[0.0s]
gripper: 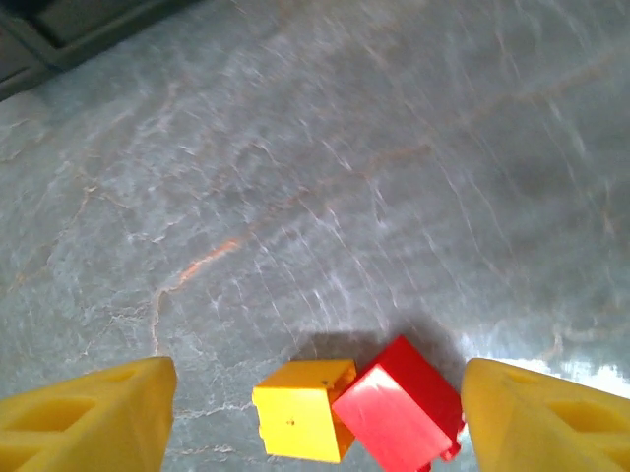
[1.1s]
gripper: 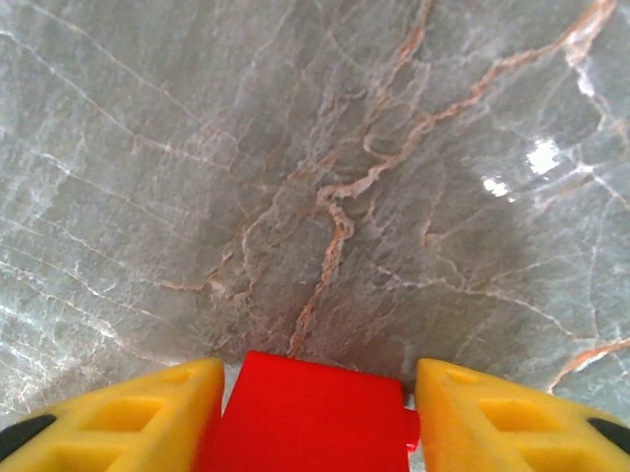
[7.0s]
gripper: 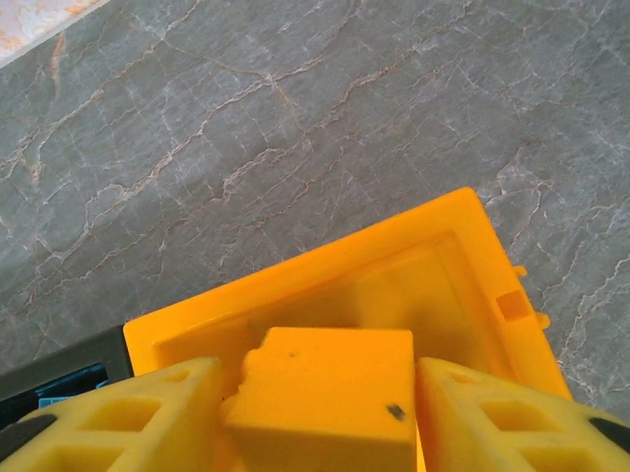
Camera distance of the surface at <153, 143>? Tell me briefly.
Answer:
The surface at <153, 143> sits 22.8 cm from the camera.
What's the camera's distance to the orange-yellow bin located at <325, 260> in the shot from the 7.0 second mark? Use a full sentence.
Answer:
The depth of the orange-yellow bin located at <325, 260> in the shot from the 7.0 second mark is 11.6 cm.
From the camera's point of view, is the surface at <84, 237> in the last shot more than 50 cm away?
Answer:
No
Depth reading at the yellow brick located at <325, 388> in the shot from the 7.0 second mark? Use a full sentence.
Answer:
Relative to the camera, the yellow brick located at <325, 388> in the shot from the 7.0 second mark sits at a depth of 7.8 cm.
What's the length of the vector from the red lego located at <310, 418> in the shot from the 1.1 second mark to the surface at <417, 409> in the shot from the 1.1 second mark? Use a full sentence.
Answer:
The red lego located at <310, 418> in the shot from the 1.1 second mark and the surface at <417, 409> in the shot from the 1.1 second mark sit about 2.7 cm from each other.
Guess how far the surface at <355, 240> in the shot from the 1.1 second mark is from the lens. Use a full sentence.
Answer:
Along the camera's viewing axis, the surface at <355, 240> in the shot from the 1.1 second mark is 7.9 cm out.
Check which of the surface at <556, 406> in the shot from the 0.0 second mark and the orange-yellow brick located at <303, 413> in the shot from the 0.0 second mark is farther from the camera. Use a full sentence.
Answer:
Looking at the surface at <556, 406> in the shot from the 0.0 second mark and the orange-yellow brick located at <303, 413> in the shot from the 0.0 second mark, the one further back is the orange-yellow brick located at <303, 413> in the shot from the 0.0 second mark.
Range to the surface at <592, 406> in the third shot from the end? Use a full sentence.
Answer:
The surface at <592, 406> in the third shot from the end appears at a camera distance of 7.0 cm.
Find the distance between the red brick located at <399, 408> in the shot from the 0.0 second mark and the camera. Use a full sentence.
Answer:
The red brick located at <399, 408> in the shot from the 0.0 second mark appears at a camera distance of 14.5 cm.
